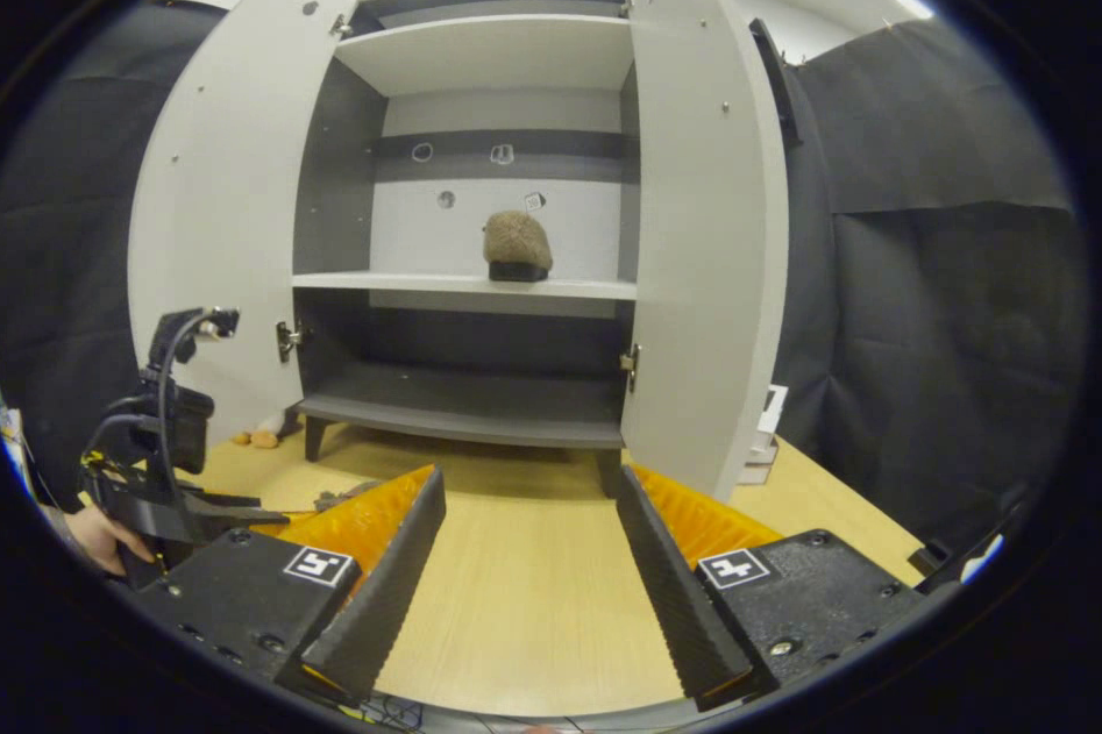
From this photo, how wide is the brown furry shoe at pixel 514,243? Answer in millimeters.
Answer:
That'd be about 68 millimeters.
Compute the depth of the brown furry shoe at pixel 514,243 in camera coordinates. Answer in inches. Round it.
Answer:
15 inches from the camera.
